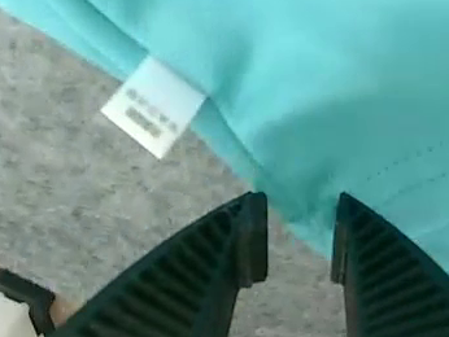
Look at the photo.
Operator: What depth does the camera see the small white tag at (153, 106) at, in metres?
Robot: 0.125 metres
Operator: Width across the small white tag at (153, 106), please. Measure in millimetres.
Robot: 16 millimetres
